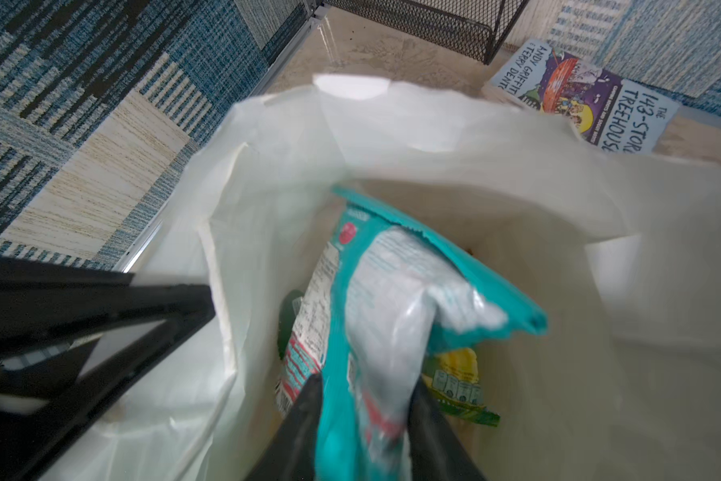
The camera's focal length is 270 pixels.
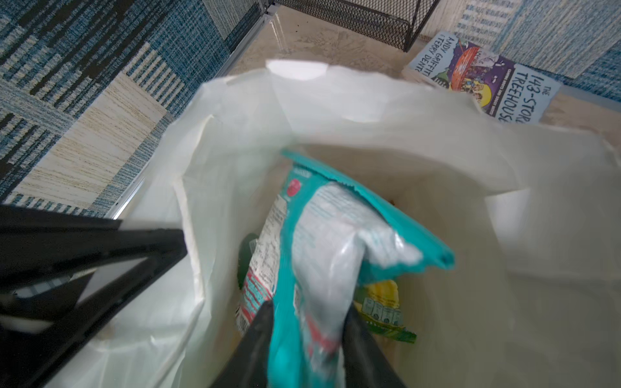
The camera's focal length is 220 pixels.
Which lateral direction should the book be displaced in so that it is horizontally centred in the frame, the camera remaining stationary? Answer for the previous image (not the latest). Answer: left
